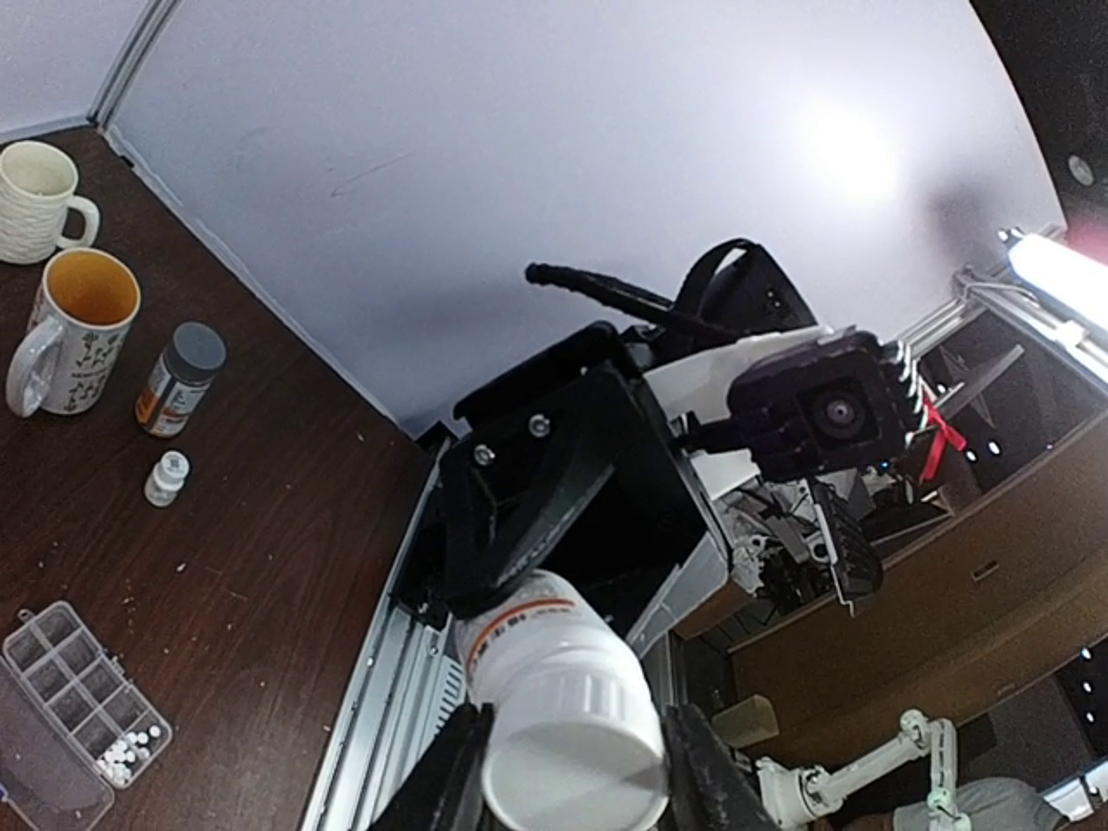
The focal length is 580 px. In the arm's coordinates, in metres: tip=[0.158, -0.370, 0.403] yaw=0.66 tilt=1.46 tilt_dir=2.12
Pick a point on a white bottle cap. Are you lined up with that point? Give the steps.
White bottle cap: at (575, 760)
Going straight down, the gripper lands at: (576, 735)
Offset right in the picture: about -0.011 m
Offset up in the picture: about -0.013 m
Picture right, in the arm's axes = (cos(yaw), sin(yaw)) = (cos(0.66), sin(0.66)) = (0.790, 0.613)
Picture up, in the arm's axes = (-sin(yaw), cos(yaw)) = (-0.613, 0.790)
Move = offset right * picture right + offset up * picture up = -0.011 * (0.790, 0.613) + (-0.013) * (-0.613, 0.790) = (-0.001, -0.017) m
Goal = tip + move = (0.158, -0.370) + (-0.001, -0.017) = (0.157, -0.387) m
Length of the move = sqrt((-0.001)^2 + (-0.017)^2) = 0.017 m
Lined up (within 0.02 m)? 0.017 < 0.02, so yes
